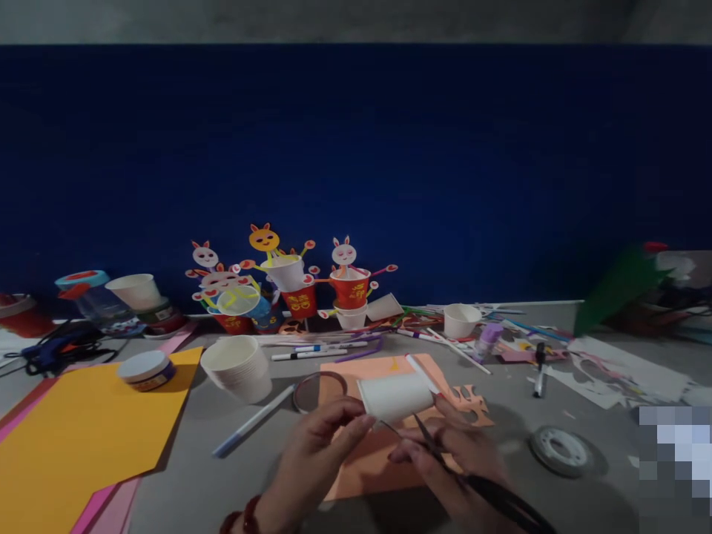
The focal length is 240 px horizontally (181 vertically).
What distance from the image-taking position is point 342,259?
442 millimetres

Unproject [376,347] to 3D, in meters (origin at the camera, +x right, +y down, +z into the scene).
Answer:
(0.040, 0.211, 0.461)

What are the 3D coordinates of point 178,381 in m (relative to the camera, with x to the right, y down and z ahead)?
(-0.299, 0.260, 0.411)

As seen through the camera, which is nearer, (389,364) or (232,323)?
(389,364)

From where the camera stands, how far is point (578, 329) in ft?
1.558

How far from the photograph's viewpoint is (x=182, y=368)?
1.414ft

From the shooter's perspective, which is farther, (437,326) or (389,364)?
(437,326)

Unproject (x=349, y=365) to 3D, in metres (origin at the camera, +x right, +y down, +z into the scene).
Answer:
(-0.011, 0.235, 0.420)

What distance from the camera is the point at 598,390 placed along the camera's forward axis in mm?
348

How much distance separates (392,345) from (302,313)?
0.202m

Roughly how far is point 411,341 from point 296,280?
0.276 meters

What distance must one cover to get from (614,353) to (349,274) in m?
0.526

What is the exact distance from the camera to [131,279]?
48.4 cm

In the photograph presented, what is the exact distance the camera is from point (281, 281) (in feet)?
1.430

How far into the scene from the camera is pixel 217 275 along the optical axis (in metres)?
0.360

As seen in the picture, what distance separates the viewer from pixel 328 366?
423 millimetres

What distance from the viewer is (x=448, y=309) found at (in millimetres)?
472

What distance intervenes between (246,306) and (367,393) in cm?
30.1

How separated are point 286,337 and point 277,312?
70mm

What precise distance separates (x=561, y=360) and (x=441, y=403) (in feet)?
1.016

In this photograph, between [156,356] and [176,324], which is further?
[176,324]
